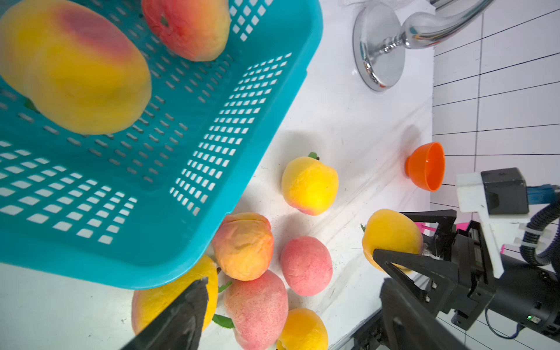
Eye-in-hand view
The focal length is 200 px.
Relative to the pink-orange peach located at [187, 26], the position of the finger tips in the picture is lower.
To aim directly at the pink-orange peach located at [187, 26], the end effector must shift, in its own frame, up.
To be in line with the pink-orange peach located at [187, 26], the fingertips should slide 8 cm to the left.
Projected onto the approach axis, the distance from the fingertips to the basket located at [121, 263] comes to 2 cm.
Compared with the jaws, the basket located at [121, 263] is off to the left.
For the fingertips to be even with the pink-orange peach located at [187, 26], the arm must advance 13 cm.
